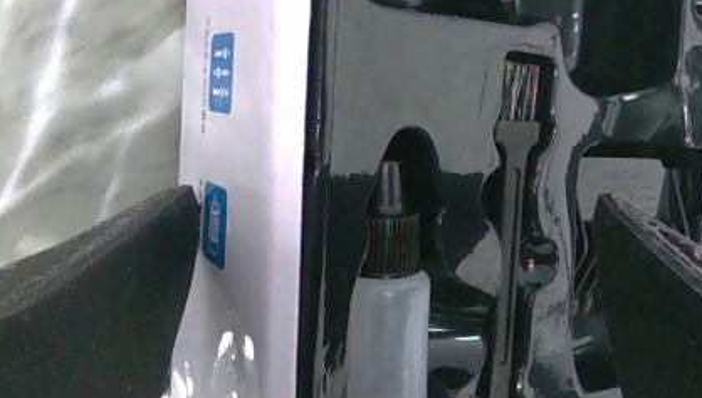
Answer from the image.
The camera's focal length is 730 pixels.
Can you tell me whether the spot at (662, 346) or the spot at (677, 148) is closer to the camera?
the spot at (662, 346)
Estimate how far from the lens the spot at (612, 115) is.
175 mm
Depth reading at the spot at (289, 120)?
124 mm
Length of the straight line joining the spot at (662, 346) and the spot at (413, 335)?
55 mm
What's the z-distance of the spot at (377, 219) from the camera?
145 mm
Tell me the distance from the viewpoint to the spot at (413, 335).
150 mm
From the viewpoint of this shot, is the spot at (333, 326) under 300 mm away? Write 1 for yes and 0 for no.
1
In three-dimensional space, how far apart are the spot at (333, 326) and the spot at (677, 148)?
106 mm
